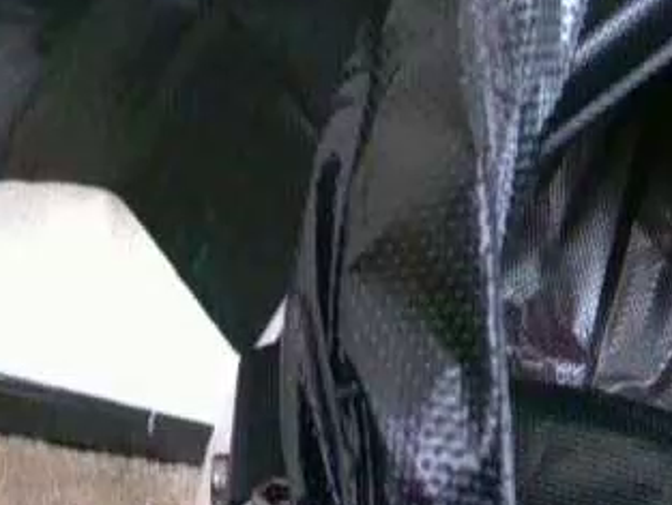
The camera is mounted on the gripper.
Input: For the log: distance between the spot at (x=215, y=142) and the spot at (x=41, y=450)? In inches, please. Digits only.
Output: 11.3
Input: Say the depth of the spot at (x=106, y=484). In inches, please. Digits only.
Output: 22.8
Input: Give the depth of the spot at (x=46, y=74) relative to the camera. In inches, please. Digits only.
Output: 12.4
